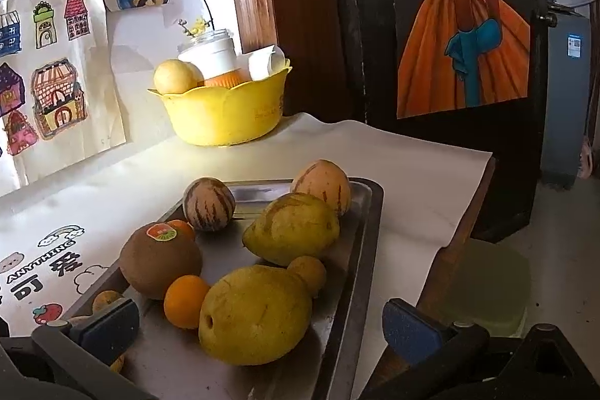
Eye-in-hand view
need width of the pale fruit seen at 254,315
(A) 56 millimeters
(B) 28 millimeters
Answer: (A)
Which object, the pale fruit seen at 254,315 or the sticker seen at 161,233, has more distance to the camera?
(A) the pale fruit
(B) the sticker
Answer: (B)
